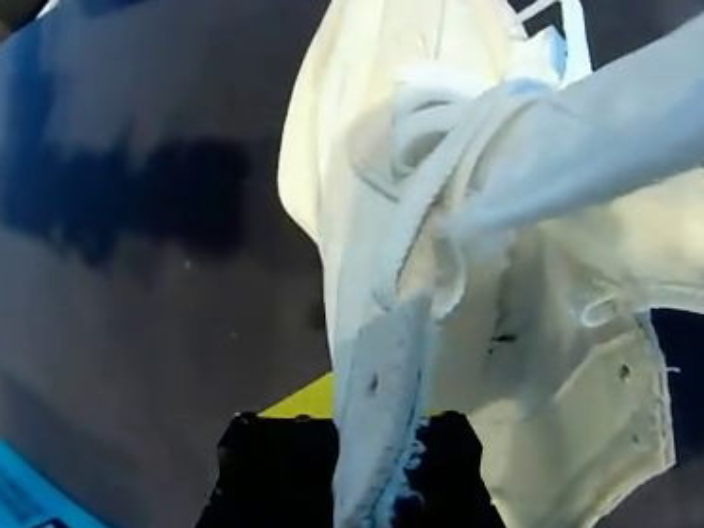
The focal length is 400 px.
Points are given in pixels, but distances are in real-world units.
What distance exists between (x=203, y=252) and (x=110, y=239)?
0.351 feet

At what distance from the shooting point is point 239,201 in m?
0.260

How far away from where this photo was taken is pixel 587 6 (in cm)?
18.6

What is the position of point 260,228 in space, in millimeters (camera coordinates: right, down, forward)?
(-60, -23, 256)

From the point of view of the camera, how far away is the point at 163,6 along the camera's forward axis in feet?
0.915

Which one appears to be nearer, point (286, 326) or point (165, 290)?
point (286, 326)

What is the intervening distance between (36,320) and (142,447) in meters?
0.197

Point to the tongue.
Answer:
[576,434]

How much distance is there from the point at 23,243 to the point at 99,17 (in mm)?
270

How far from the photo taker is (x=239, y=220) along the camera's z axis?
260 mm

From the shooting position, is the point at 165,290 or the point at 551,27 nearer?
the point at 551,27

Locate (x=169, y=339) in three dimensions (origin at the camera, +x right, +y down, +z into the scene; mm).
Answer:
(-140, 61, 283)

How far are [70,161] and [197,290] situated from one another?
0.210 metres

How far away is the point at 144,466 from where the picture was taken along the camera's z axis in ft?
0.999

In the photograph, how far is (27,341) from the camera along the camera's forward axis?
35.7cm

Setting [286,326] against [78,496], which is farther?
[78,496]

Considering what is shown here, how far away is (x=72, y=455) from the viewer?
0.343 metres

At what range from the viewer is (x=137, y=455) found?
30.6cm
